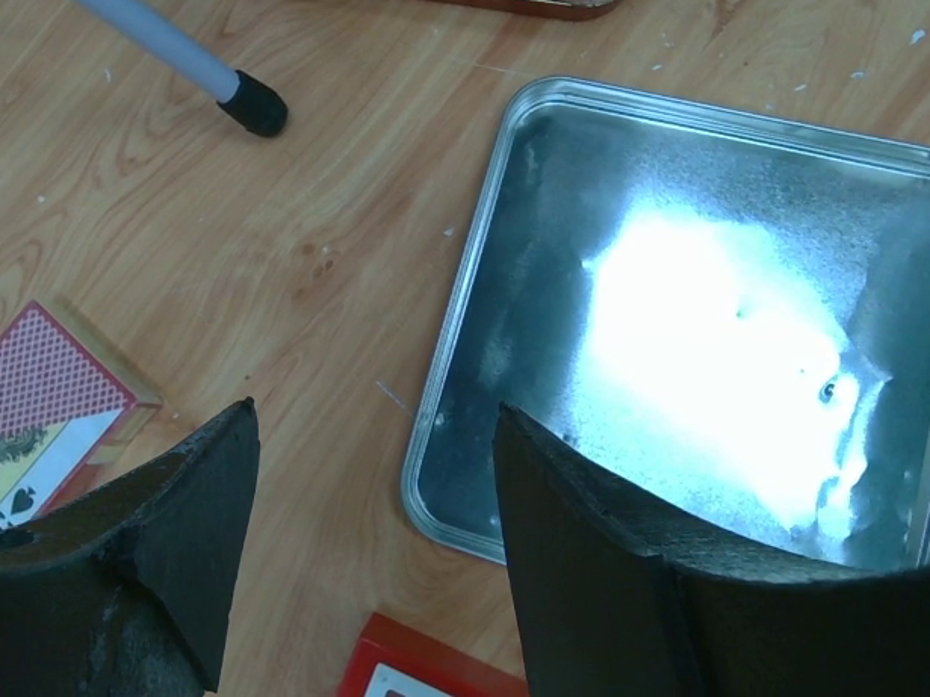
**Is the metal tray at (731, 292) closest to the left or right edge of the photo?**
right

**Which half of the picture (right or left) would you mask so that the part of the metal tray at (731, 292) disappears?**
right

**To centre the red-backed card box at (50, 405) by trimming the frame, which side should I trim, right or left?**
right

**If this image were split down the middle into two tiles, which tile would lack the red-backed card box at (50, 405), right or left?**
right

